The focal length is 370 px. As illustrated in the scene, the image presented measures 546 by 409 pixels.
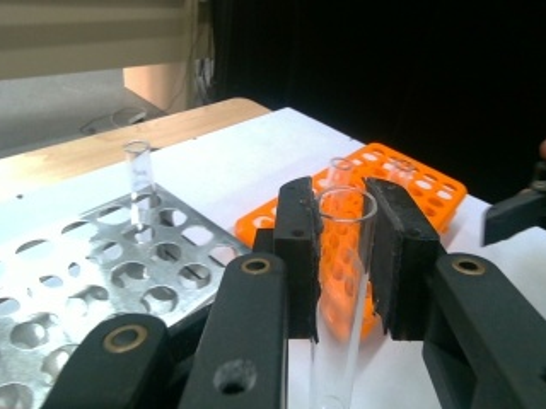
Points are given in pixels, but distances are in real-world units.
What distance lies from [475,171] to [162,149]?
91.0 centimetres

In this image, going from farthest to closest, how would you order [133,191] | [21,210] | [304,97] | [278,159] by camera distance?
[304,97], [278,159], [21,210], [133,191]

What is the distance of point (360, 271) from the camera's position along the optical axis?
8.8 cm

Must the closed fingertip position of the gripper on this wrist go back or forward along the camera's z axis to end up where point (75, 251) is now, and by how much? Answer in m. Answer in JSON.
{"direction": "forward", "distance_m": 0.099}

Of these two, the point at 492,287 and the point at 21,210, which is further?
the point at 21,210

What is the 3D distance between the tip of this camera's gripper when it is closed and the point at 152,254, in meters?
0.138

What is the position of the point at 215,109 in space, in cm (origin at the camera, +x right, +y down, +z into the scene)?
(-9.1, -15.4, 61.0)

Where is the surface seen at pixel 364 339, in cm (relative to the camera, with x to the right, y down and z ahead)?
(7.0, 10.3, 27.6)

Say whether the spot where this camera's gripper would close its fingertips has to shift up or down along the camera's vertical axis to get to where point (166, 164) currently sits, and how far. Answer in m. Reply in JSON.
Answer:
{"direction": "up", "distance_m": 0.047}

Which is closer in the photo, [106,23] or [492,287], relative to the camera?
[492,287]

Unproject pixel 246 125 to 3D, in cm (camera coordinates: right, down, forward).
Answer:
(-3.7, -11.4, 53.6)

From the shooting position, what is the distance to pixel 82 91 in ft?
7.091

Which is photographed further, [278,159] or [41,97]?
[41,97]

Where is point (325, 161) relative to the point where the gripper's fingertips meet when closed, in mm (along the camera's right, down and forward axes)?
(51, -59, 373)

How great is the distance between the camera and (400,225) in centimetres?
8.0

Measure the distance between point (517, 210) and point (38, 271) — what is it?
26.1 centimetres

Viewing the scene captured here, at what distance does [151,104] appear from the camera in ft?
6.946

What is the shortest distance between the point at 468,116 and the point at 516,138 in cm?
13.7

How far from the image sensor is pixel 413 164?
0.413m

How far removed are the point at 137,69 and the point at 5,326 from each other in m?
2.148

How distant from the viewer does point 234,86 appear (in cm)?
146.8

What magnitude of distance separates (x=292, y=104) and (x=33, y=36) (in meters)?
0.933

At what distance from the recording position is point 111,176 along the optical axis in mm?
391

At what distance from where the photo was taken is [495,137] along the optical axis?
0.952m

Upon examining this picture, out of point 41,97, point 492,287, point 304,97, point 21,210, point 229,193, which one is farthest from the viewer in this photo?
point 41,97

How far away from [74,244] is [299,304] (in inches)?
6.81

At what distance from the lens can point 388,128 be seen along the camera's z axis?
118.1 cm
